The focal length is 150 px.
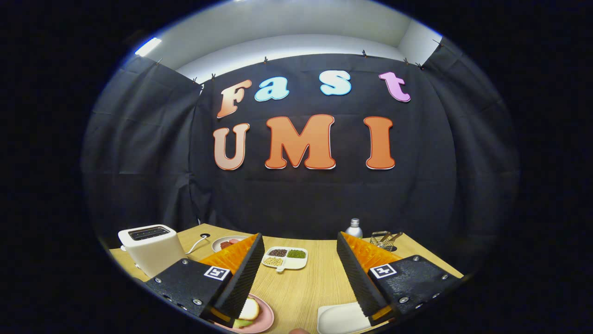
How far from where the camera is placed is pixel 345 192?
2.371 ft

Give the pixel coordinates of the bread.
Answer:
(249, 308)

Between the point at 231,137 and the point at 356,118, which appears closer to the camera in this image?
the point at 356,118

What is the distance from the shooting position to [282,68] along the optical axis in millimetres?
808

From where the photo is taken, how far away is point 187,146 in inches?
36.92

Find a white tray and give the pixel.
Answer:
[338,317]

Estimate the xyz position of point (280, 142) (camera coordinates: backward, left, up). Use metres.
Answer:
(-0.798, 0.110, 0.191)

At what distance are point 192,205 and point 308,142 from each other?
0.997m

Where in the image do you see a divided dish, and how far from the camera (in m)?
[284,258], 0.454 m

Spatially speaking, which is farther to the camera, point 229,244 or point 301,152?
point 301,152

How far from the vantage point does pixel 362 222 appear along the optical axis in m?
0.700

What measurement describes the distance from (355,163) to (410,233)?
0.574 meters

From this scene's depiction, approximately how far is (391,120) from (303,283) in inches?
35.81

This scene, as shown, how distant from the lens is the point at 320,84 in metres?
0.756

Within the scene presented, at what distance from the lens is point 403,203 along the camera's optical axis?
2.147 feet

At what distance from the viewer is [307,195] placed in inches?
30.12

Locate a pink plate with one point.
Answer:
(264, 319)

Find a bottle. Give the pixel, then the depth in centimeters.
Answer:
(354, 228), 41.2 centimeters

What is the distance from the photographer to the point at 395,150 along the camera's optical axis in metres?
0.672

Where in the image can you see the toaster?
(151,247)

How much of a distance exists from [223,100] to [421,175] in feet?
4.635

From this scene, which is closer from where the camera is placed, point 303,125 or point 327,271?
point 327,271

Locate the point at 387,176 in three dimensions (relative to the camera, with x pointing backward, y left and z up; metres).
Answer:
(-0.678, -0.435, -0.016)
